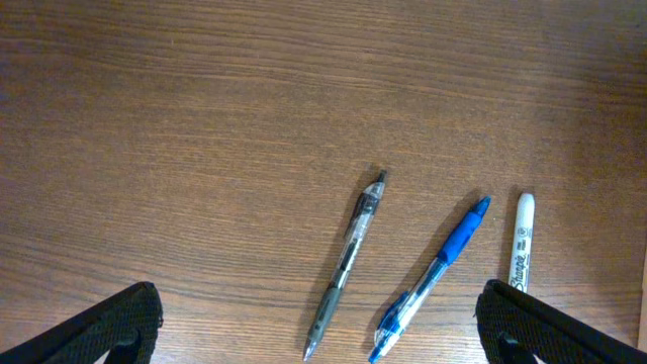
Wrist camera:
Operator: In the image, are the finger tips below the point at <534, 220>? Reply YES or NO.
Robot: YES.
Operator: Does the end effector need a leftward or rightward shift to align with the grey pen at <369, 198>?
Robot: Right.
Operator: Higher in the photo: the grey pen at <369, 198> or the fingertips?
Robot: The grey pen at <369, 198>.
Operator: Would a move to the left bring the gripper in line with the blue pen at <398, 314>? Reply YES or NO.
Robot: NO.
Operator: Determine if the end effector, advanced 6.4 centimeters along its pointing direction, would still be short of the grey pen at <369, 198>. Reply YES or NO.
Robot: YES.
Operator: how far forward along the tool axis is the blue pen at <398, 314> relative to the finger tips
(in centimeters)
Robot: Roughly 9.6 centimeters.
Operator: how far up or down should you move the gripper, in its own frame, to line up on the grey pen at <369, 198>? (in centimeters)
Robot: Down by 4.0 centimeters.
